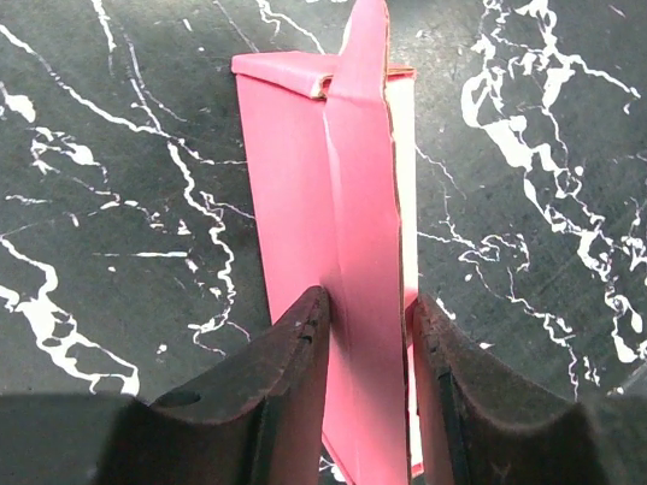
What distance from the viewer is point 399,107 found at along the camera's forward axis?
10.2 cm

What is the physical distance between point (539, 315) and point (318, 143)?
7.46 inches

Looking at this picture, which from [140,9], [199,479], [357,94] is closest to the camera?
[199,479]

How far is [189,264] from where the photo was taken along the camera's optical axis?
207 mm

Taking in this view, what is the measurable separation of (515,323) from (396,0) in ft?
0.539

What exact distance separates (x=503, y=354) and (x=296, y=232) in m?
0.160

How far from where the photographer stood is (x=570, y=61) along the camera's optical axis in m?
0.209

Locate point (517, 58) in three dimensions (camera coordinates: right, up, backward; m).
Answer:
(0.079, 0.075, -0.204)

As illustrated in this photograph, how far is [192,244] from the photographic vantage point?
20.4 cm

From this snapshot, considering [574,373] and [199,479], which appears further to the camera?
[574,373]

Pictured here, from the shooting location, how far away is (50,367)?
210 mm

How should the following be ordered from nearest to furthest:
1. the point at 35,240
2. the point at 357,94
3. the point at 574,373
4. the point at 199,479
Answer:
the point at 199,479
the point at 357,94
the point at 35,240
the point at 574,373

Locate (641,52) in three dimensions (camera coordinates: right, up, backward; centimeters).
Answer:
(14.2, 8.5, -21.5)

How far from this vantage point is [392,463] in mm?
140

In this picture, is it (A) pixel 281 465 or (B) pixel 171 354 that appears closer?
(A) pixel 281 465

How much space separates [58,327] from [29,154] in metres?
0.066

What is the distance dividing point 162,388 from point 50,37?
13.7 cm

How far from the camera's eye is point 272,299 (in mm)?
213

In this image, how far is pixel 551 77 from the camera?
21.0 centimetres

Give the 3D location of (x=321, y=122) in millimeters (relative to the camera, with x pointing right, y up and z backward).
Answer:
(0, 27, -116)

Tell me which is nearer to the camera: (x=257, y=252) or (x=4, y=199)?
(x=4, y=199)

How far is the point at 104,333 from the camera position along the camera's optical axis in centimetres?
21.0

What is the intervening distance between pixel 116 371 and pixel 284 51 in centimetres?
14.1
